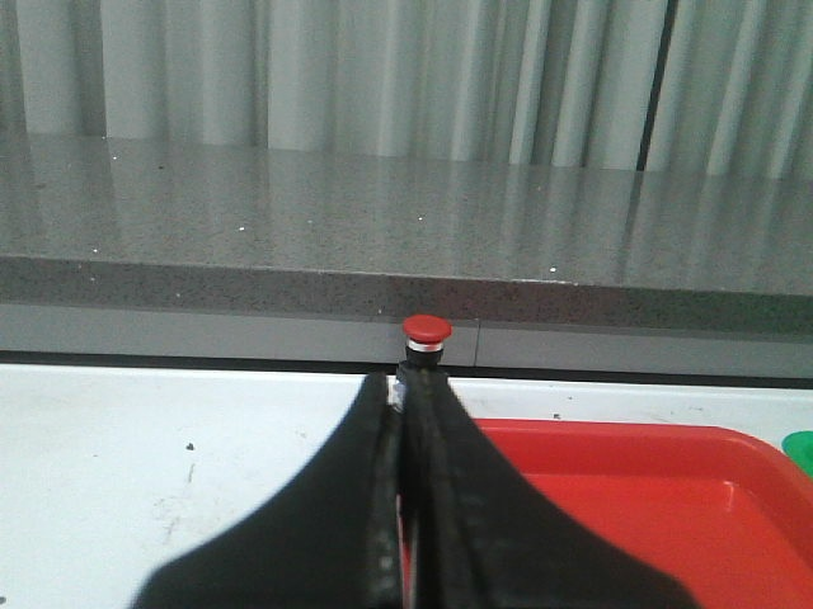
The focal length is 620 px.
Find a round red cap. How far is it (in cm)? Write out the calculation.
Pixel: (424, 329)
Edge pixels: (403, 329), (451, 329)
Apparent size = 451 - 403 = 48 px
Actual size ≈ 3.7 cm
Distance from the camera = focal length · actual size / apparent size = 620 · 3.7 / 48 = 47.8 cm
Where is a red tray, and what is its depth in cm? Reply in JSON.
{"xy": [701, 501], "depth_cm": 41.3}
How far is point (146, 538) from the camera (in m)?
0.36
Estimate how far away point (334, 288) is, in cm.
52.2
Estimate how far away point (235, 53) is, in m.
0.99
